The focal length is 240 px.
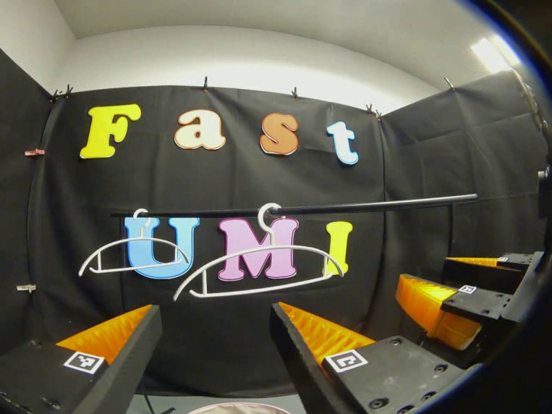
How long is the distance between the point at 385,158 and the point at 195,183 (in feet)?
3.721

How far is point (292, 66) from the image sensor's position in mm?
1518

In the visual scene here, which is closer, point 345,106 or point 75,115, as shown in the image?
point 75,115

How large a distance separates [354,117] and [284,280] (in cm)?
112.7

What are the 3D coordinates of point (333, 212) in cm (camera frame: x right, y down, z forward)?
(11.1, 1.2, 43.6)

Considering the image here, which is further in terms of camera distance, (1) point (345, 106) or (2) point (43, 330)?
(1) point (345, 106)

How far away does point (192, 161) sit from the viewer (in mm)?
949

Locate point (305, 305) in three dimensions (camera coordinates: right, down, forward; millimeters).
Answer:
(172, 538, 1045)

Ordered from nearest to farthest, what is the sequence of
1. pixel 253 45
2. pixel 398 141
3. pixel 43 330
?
pixel 43 330 < pixel 398 141 < pixel 253 45

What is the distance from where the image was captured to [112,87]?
2.897 feet

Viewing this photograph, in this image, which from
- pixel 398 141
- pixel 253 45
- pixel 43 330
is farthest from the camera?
pixel 253 45

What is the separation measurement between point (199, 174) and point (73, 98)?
0.877 meters

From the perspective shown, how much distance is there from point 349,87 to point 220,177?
4.877 ft

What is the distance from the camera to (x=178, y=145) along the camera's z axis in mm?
933

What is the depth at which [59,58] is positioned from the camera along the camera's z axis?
837 mm

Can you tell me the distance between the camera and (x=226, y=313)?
0.886m

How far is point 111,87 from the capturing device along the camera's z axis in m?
0.881

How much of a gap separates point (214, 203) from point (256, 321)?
63.5cm

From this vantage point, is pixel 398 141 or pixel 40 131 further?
pixel 398 141

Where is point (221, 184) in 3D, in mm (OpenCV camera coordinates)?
(-238, -110, 984)

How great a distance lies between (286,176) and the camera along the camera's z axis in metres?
1.098

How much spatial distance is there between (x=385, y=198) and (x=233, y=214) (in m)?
1.088

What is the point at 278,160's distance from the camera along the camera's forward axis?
3.599ft
